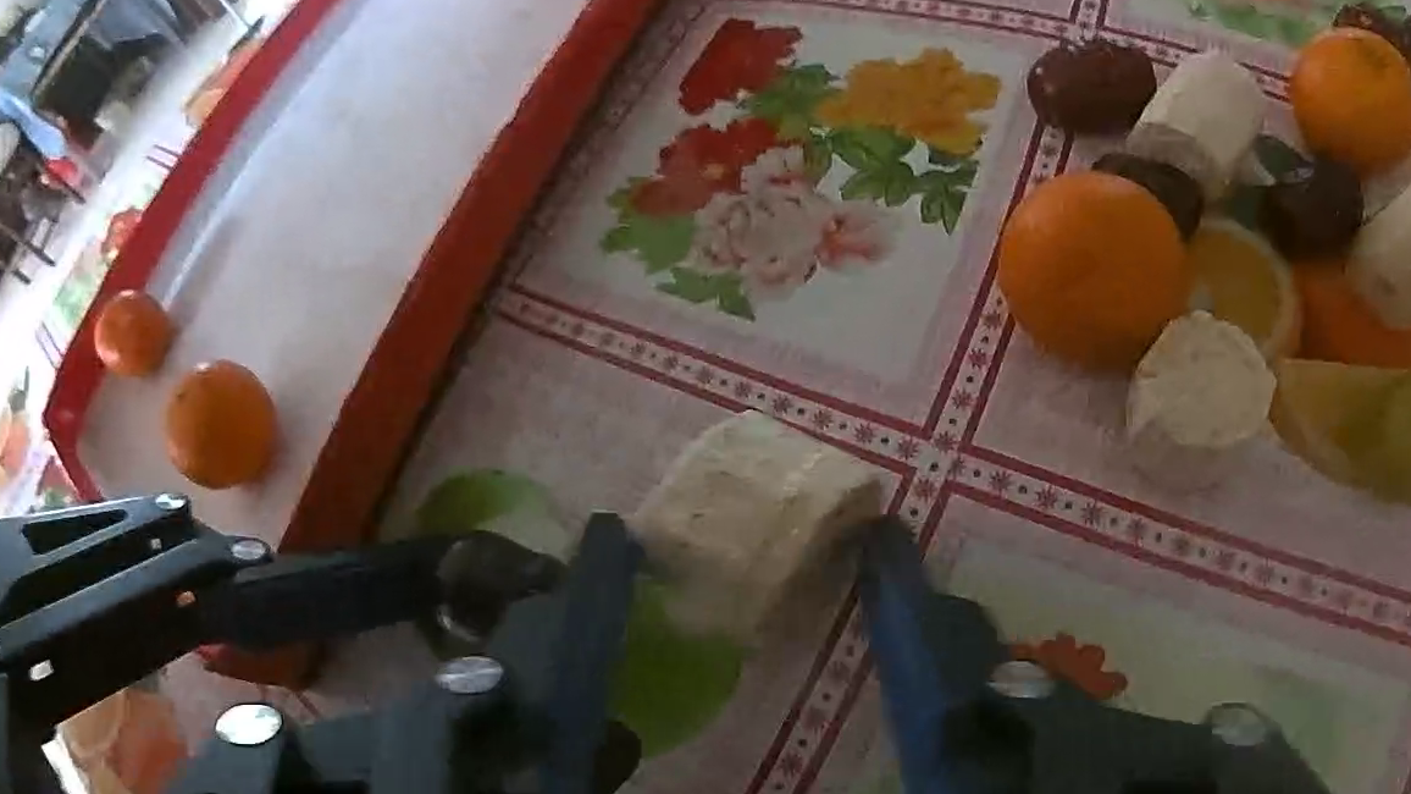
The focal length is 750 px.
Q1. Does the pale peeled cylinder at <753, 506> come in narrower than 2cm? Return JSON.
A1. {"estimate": false}

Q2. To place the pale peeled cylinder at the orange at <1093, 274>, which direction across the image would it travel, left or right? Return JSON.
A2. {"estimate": "right"}

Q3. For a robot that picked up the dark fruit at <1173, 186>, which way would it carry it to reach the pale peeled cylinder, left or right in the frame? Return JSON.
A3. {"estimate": "left"}

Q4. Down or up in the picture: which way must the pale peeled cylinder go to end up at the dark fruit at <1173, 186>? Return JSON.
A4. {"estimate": "up"}

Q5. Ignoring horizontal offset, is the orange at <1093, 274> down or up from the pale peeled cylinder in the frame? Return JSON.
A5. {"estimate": "up"}

